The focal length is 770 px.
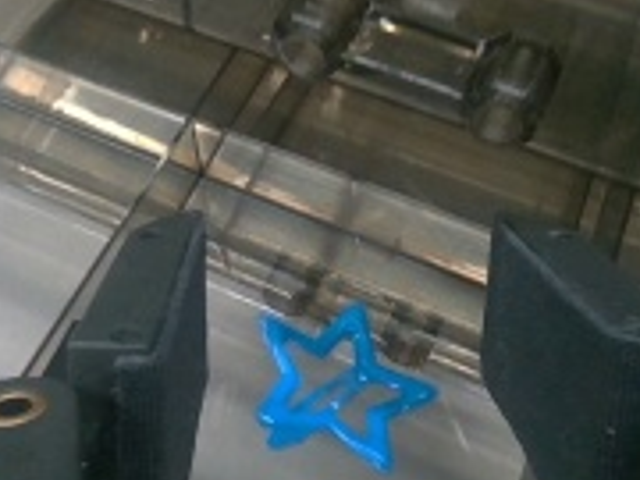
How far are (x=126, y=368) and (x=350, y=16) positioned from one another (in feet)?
0.176

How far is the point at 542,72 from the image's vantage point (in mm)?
91

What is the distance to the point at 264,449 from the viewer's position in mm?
154

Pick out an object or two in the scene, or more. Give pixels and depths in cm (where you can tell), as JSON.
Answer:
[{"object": "small blue star", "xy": [332, 396], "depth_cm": 15.9}, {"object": "clear handle", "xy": [410, 58]}]

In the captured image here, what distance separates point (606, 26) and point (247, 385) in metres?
0.102

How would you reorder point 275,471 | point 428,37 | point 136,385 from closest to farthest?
point 136,385, point 428,37, point 275,471

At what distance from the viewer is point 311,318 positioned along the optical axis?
16.8 centimetres

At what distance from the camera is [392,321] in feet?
0.552

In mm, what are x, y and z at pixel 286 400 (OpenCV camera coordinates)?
(-7, 33, 159)

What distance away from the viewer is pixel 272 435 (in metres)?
0.155

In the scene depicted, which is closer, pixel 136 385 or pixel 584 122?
pixel 136 385

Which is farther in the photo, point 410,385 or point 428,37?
point 410,385

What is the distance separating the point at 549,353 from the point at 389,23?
4.4 centimetres

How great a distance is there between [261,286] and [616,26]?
10.2cm

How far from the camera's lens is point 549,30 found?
90mm

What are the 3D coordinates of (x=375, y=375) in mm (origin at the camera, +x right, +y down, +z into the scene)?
(11, 28, 161)

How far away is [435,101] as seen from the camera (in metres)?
0.095

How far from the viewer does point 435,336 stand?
0.168 meters
